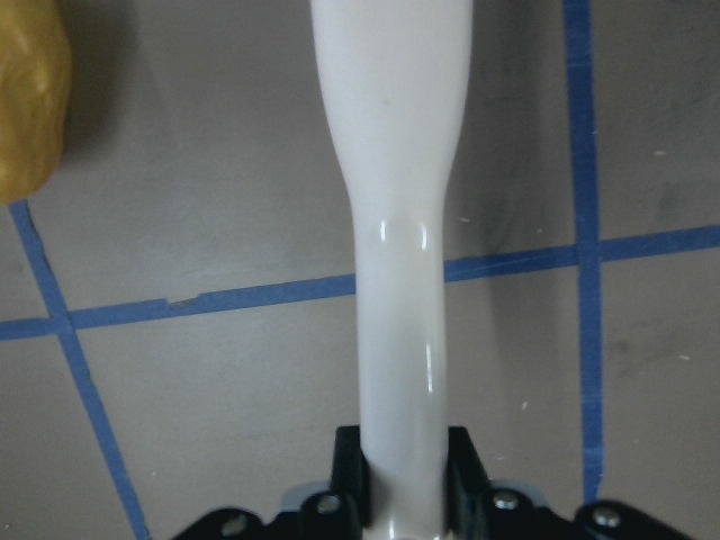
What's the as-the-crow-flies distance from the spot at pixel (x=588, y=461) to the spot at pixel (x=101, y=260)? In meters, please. 0.253m
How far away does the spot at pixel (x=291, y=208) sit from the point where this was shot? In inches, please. 8.8in
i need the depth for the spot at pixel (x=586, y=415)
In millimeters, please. 250mm
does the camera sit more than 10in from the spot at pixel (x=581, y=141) no
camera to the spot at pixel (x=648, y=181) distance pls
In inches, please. 8.3in
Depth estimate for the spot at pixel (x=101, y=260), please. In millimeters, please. 238mm
